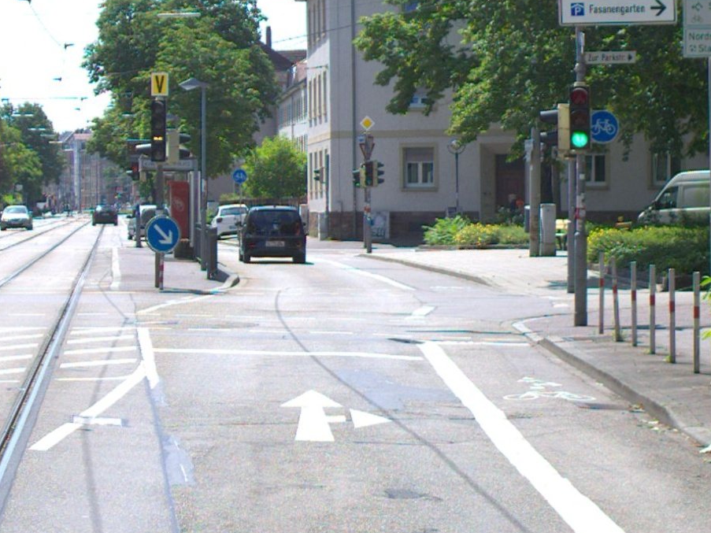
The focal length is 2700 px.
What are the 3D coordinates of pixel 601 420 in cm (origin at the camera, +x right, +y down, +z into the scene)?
(186, 116, 2047)

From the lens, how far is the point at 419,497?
14.5 meters

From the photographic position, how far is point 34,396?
68.2 ft

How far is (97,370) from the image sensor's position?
24.2m

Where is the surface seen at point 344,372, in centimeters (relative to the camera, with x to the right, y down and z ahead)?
(-10, 98, 2498)

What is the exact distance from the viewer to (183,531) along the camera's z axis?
12.6 meters

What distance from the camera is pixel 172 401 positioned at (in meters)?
20.8

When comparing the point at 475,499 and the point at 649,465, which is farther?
the point at 649,465

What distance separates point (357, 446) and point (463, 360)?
1003cm

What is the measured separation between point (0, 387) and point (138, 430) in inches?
147

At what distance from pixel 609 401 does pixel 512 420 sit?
87.6 inches

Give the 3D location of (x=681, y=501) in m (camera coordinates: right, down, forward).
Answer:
(1.78, 1.28, 14.81)

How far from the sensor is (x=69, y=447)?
54.3 ft

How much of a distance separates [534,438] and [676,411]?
112 inches

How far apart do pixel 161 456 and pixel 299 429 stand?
2.72 m

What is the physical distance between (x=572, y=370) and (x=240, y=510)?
13003mm

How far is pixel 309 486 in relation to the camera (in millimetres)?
14845

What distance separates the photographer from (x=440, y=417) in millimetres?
20227

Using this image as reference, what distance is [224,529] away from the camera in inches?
504

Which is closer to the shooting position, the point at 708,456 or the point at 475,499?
the point at 475,499
